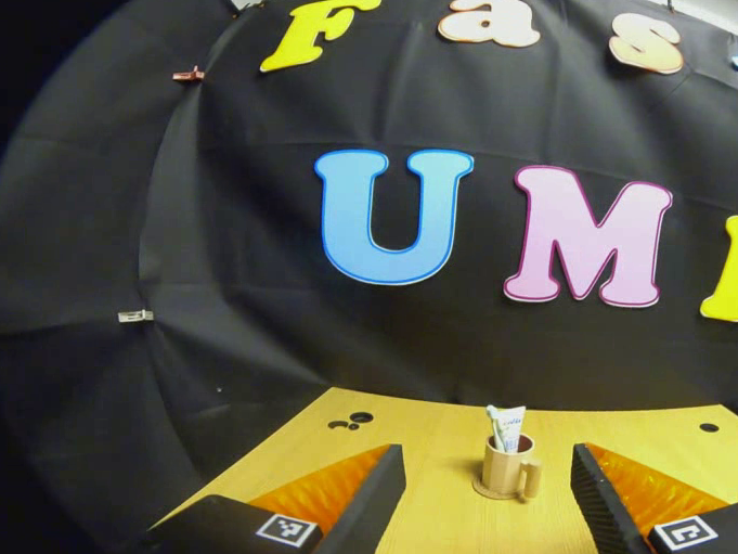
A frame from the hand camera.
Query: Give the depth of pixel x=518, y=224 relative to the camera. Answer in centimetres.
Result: 63.9 centimetres
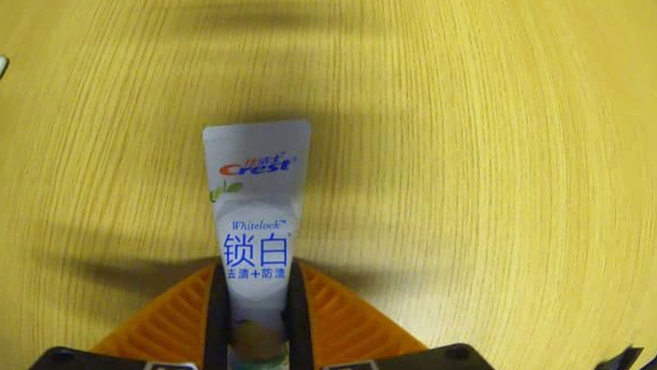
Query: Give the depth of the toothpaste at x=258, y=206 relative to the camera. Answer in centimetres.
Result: 14.4 centimetres
